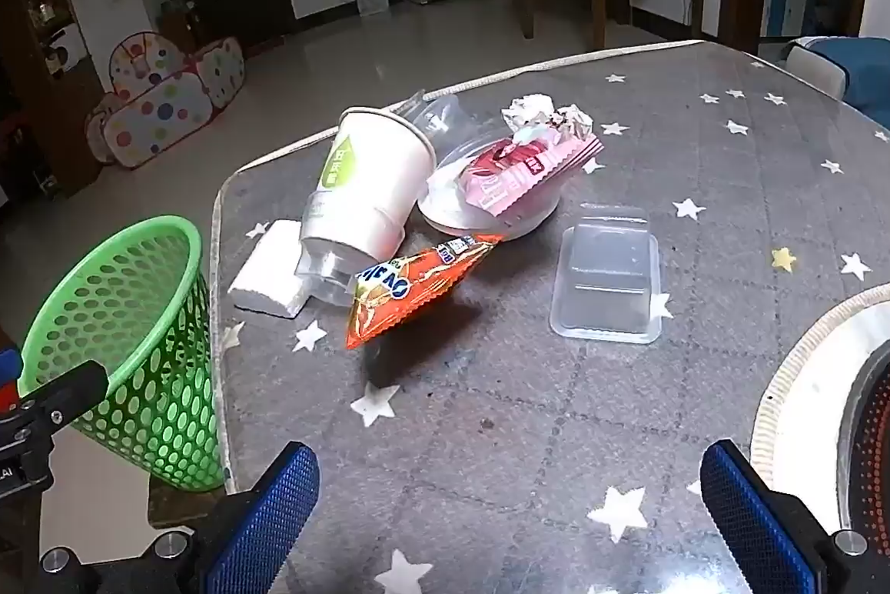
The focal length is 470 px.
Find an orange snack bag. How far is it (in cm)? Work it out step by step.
Location: (416, 282)
Edges: (350, 315), (493, 235)
Apparent size = √((493 − 350)² + (315 − 235)²) = 164 px
Actual size ≈ 7.4 cm
Distance = focal length × actual size / apparent size = 470 × 7.4 / 164 = 21.2 cm
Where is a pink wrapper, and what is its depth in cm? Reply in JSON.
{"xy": [523, 171], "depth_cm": 22.3}
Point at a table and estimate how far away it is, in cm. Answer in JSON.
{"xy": [508, 405], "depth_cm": 22.6}
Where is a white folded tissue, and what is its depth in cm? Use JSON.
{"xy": [270, 271], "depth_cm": 27.2}
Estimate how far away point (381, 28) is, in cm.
323.7
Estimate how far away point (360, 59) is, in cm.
269.5
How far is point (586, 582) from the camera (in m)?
0.168
